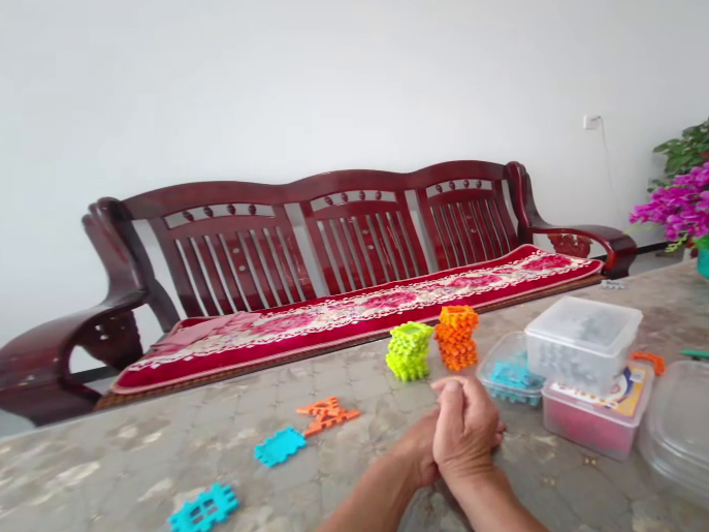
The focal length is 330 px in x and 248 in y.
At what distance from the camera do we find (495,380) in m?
0.422

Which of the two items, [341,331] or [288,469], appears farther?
[341,331]

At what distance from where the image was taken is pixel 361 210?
1434mm

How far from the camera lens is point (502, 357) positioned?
1.583ft

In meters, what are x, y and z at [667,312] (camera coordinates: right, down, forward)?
(0.639, 0.130, 0.528)

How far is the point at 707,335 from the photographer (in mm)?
438

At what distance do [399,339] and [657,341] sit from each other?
0.460m

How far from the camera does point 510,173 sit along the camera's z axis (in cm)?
141.2

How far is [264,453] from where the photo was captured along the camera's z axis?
1.527ft

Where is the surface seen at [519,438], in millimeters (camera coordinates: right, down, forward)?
(201, 283, 364)

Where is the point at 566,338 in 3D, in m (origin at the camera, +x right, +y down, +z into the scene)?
(0.226, 0.104, 0.305)

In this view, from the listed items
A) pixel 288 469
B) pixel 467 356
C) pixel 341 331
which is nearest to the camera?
pixel 288 469

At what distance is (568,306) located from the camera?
1.207 ft

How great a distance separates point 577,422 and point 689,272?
2.467 ft

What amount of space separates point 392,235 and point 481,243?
42.9cm

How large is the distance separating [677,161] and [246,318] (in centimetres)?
254.2

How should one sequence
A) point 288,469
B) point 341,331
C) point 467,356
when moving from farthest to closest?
point 341,331
point 467,356
point 288,469

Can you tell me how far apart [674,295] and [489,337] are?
1.543ft

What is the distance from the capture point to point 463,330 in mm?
512

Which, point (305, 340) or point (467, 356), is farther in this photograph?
point (305, 340)

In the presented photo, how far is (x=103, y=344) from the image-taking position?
3.742 ft

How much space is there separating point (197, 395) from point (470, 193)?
1358mm
